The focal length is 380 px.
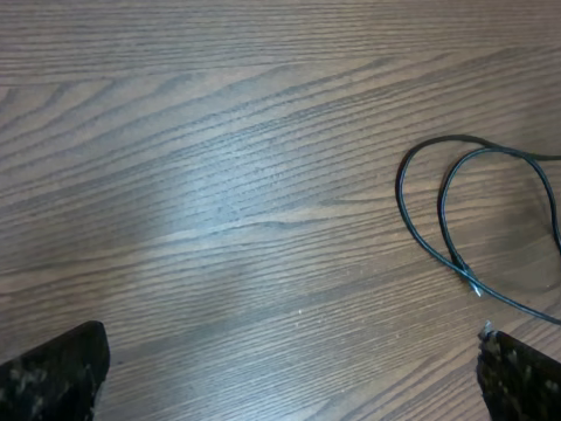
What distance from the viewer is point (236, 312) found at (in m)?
0.30

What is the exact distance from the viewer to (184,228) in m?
0.29

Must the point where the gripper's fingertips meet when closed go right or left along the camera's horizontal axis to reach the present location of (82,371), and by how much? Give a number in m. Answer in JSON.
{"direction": "left", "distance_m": 0.048}

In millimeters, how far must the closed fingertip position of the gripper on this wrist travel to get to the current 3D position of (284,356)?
231

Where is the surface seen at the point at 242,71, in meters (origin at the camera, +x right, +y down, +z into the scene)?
(-0.031, -0.113, 0.312)

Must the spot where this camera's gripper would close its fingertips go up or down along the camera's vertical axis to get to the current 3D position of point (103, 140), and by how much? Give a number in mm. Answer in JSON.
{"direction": "up", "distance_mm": 84}

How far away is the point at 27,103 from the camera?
0.27 meters

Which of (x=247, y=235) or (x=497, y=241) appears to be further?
(x=497, y=241)

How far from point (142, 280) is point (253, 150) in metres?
0.13

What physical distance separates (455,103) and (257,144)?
21.0cm

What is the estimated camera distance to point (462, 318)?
1.186 feet

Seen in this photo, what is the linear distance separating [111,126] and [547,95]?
44.8 centimetres

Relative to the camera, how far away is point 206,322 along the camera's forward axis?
0.965 ft

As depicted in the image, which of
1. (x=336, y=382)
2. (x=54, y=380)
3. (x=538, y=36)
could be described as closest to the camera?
(x=54, y=380)

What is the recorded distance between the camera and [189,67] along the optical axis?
300mm

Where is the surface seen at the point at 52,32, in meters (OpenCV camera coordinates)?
(-0.161, -0.126, 0.274)

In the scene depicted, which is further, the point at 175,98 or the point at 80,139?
the point at 175,98

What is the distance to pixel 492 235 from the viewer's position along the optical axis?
0.38m

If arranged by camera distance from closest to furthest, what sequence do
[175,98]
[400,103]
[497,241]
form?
[175,98] < [400,103] < [497,241]

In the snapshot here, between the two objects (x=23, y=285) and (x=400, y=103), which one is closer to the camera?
(x=23, y=285)

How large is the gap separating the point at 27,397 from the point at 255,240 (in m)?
0.24

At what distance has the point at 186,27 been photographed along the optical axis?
0.30 metres

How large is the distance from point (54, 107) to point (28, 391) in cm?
25.4

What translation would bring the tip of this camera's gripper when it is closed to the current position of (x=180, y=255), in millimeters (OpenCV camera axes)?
(-79, 0, 196)

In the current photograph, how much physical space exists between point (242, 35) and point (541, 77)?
338 millimetres

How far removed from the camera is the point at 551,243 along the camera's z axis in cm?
40.0

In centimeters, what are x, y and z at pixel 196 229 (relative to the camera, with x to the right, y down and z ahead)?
(-6.4, 1.5, 29.6)
